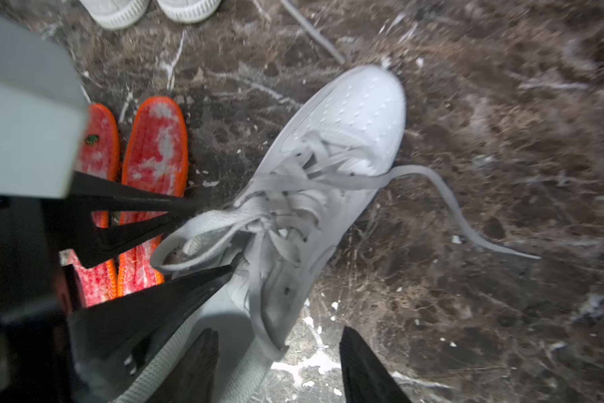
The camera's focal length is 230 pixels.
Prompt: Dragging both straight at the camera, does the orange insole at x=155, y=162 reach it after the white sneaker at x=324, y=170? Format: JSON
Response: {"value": "yes"}

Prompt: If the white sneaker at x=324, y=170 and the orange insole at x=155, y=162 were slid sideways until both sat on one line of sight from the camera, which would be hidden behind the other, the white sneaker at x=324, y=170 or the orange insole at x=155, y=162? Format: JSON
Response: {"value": "the orange insole"}

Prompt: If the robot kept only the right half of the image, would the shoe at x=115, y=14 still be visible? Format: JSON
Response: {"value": "no"}

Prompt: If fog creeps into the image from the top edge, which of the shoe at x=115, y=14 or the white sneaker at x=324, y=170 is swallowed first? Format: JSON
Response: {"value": "the shoe"}

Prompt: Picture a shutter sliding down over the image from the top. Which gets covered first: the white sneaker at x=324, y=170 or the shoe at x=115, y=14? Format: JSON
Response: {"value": "the shoe"}

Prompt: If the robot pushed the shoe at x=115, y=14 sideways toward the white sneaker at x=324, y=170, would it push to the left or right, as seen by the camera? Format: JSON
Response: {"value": "right"}

